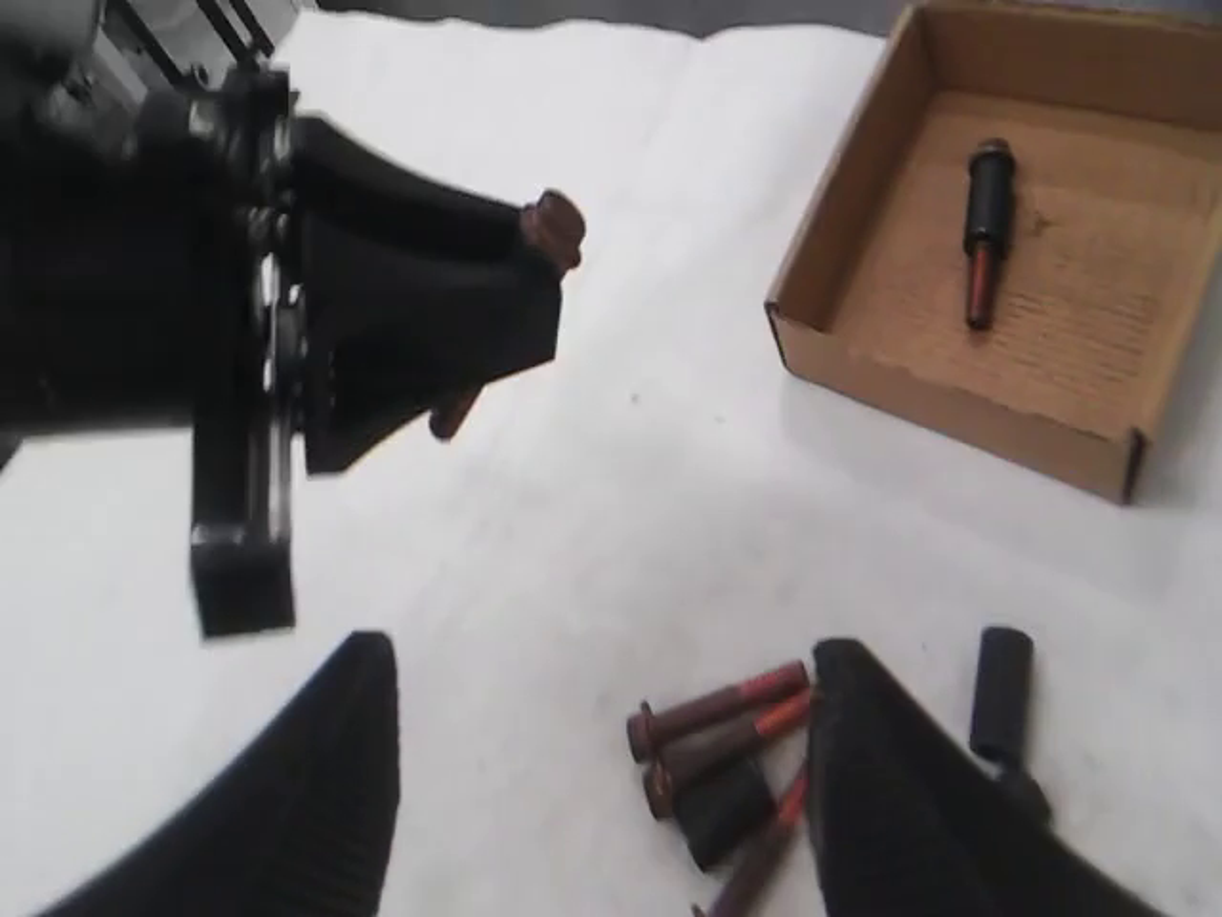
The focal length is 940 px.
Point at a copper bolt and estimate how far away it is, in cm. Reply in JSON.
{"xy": [680, 765], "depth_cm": 32.4}
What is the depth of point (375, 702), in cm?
10.4
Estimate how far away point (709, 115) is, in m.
0.501
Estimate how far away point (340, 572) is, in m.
0.432
